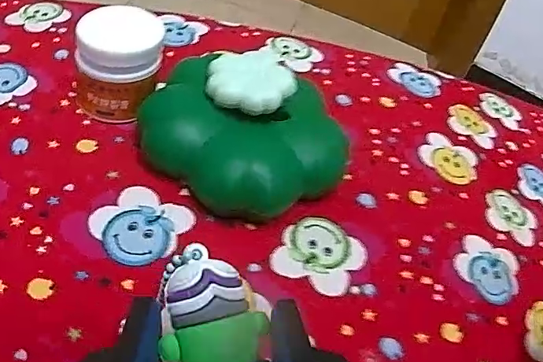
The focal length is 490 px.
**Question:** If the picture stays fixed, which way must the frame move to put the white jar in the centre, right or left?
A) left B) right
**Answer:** A) left

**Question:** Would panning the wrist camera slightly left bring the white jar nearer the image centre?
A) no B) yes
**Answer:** B) yes

